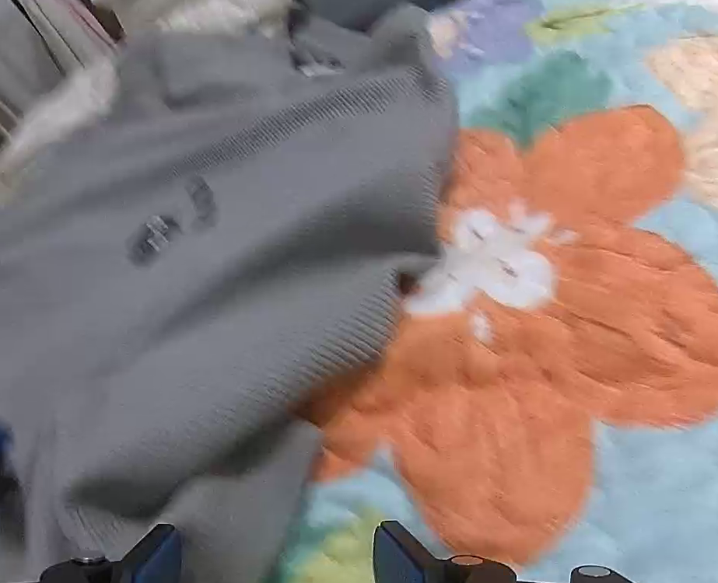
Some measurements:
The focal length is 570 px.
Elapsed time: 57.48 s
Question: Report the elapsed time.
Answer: 57.48 s

Question: How far from the camera would you say the bedspread at (636, 372) is in inches?
Answer: 5 inches

Question: How far off is the surface at (702, 424) from the bedspread at (636, 372) in inches?
Answer: 1 inch

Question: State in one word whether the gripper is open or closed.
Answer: Open

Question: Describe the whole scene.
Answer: A grey ribbed garment lies crumpled over a colourful floral cover, with more fabric bunched up behind it. The cover has a large orange flower with a white centre on a light blue background. The dark tips of a gripper show at the bottom edge, and the image is slightly blurry.

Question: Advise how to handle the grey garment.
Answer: Pinch a fold gently and lift slowly.

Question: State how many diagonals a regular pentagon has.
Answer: A regular pentagon has five diagonals.

